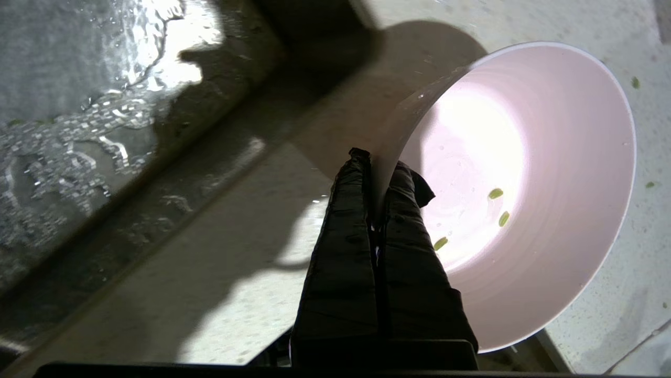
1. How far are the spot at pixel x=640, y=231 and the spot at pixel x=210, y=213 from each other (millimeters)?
Just about 420 mm.
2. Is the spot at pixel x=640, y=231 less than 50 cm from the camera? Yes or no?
Yes
